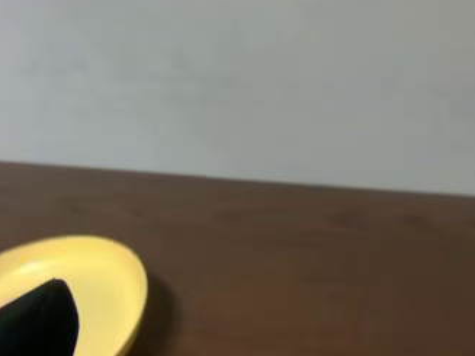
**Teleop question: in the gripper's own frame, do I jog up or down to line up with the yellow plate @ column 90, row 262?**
Down.

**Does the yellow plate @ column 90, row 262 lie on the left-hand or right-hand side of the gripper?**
Left.

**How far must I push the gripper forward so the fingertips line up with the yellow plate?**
250 millimetres.

